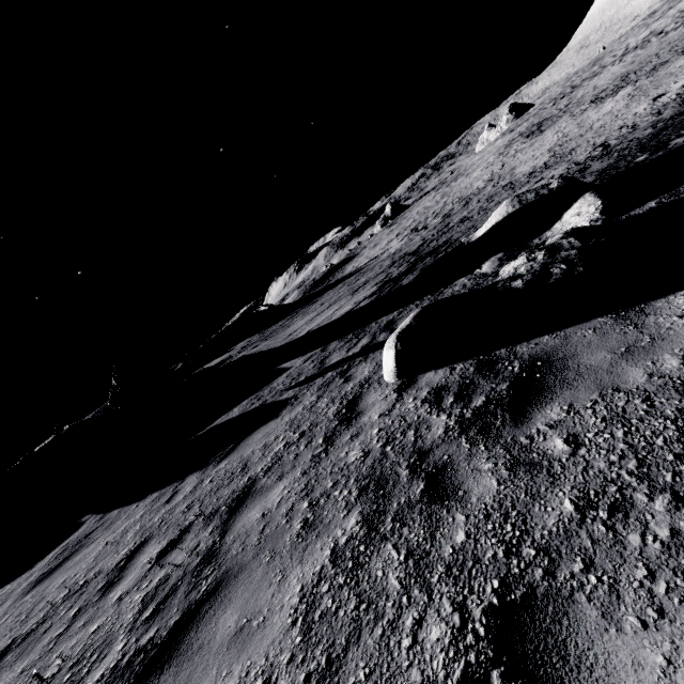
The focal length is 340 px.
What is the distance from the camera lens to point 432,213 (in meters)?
49.1

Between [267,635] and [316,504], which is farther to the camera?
[316,504]

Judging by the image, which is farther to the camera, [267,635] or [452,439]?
[452,439]

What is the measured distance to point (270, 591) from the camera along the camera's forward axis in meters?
2.99

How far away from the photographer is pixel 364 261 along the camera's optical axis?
55.8 m

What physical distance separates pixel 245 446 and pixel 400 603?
17.1 feet

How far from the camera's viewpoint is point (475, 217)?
22.3 metres

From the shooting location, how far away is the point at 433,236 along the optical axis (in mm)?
27219

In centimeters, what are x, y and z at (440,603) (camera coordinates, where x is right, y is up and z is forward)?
(61, -161, 211)

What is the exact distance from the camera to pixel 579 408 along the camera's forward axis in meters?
2.86

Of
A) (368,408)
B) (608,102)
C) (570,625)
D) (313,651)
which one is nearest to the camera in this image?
(570,625)

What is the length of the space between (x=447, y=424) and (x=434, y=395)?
74 centimetres

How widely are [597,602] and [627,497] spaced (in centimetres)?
67

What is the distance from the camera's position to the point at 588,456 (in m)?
2.42

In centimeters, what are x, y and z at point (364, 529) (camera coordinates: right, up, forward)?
(20, -165, 301)

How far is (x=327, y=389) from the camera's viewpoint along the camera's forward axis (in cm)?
716

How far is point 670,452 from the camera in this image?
2.13 meters

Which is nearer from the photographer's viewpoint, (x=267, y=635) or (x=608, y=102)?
(x=267, y=635)

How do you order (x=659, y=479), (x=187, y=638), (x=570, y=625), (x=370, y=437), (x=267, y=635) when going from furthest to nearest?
(x=370, y=437) → (x=187, y=638) → (x=267, y=635) → (x=659, y=479) → (x=570, y=625)

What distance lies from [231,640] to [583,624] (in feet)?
8.42

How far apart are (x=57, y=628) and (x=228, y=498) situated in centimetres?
267

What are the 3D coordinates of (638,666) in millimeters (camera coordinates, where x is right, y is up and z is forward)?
(1245, -1362, 1436)

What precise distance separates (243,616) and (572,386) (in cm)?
355
